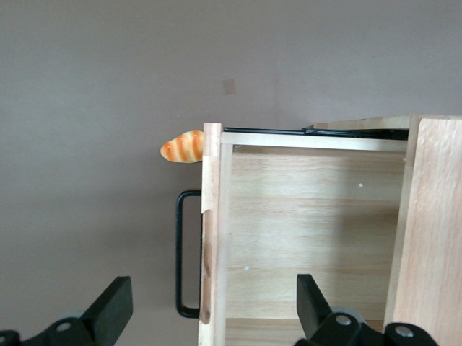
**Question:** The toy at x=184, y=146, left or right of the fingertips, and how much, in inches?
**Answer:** Maybe 3.2 inches to the left.

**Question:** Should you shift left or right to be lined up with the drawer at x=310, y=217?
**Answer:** It's right for the drawer at x=310, y=217.

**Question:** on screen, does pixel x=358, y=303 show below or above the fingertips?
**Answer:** In the picture, pixel x=358, y=303 is below the fingertips.

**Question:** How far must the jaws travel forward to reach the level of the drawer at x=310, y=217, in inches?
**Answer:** Around 9.0 inches to go.

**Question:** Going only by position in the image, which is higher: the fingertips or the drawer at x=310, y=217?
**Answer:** In the image, the drawer at x=310, y=217 appears higher than the fingertips.

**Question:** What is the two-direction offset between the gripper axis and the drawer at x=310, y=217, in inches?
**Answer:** Go 4.9 inches to the right and 1.7 inches down.

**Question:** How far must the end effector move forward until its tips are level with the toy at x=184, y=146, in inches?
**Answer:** 15.7 inches.

